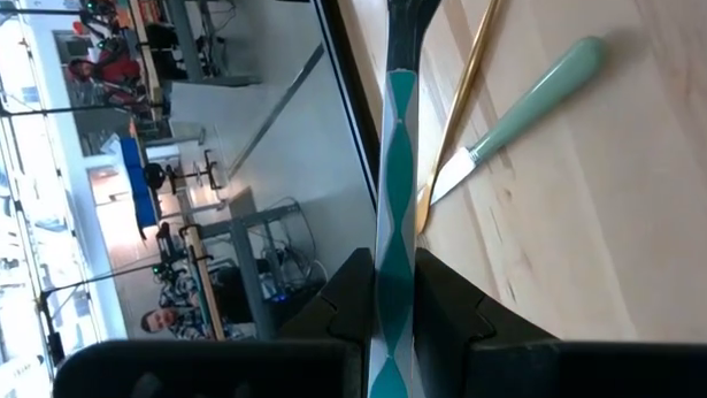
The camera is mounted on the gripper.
So which is further, the point at (705, 151) or the blue patterned handle at pixel (392, 295)? Reply in plain English. -> The point at (705, 151) is the farther one.
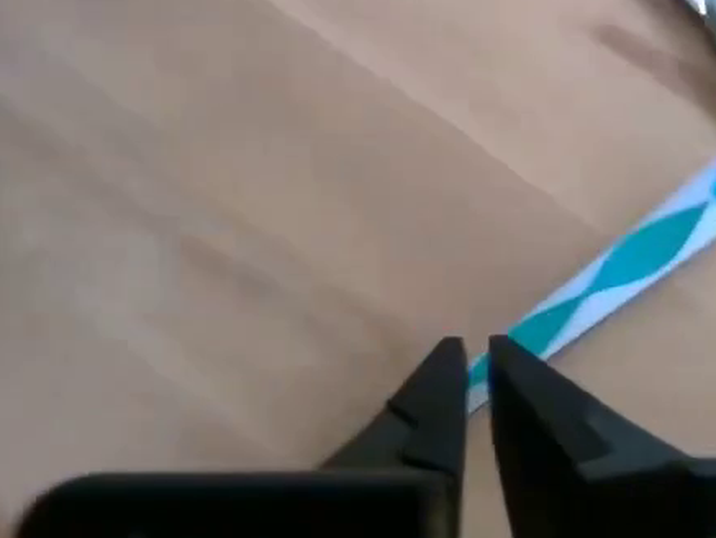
So which is further, the blue handle at pixel (649, 251) or the point at (310, 23)? Reply in plain English. -> The point at (310, 23) is the farther one.
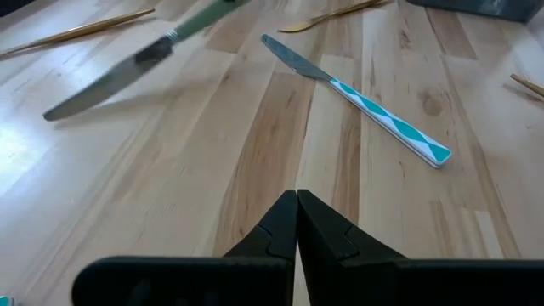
So which is further, the point at (94, 21) or the point at (518, 155)? Reply in plain English. -> The point at (94, 21) is the farther one.
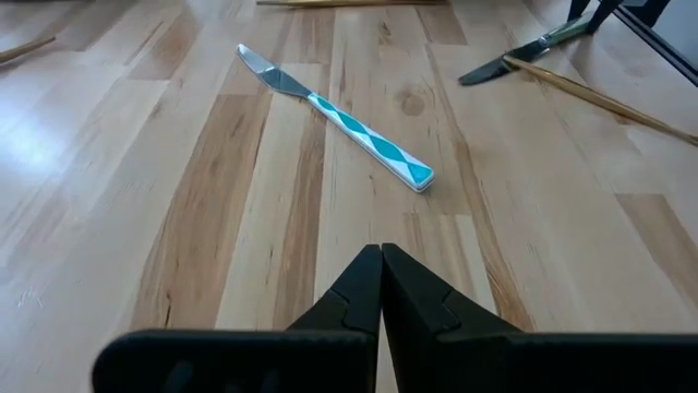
So which is further, the light-blue-handled knife at pixel (349, 120) or the point at (187, 51)? Reply in plain English. -> The point at (187, 51) is the farther one.
